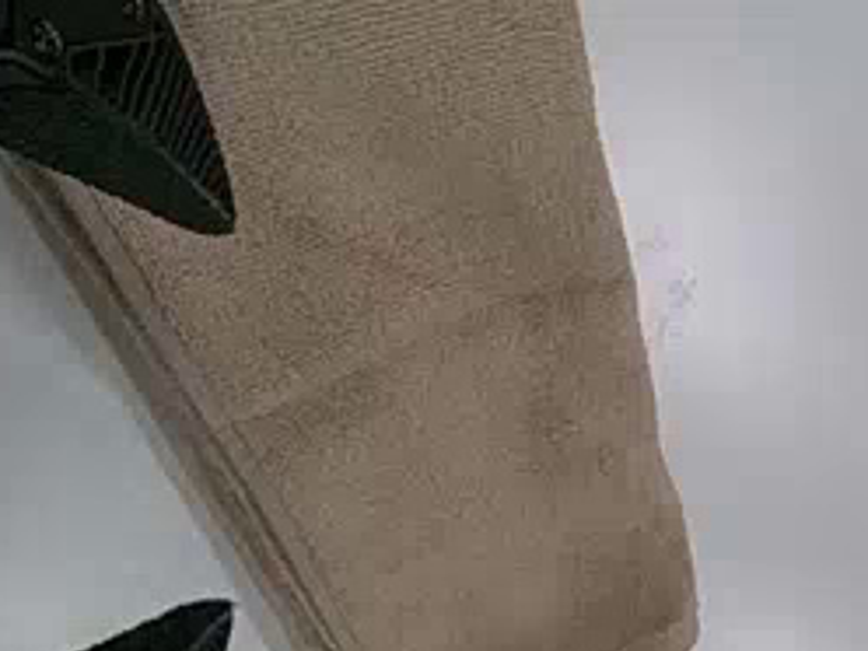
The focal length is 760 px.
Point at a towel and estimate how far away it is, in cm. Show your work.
Location: (453, 404)
Edges: (172, 455), (645, 357)
Apparent size = sqrt((645 - 172)**2 + (455 - 357)**2) = 483 px
True size ~ 18.2 cm
Depth = focal length * true size / apparent size = 760 * 18.2 / 483 = 28.6 cm
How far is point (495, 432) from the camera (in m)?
0.30
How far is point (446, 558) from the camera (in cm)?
30.9
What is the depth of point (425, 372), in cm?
27.4
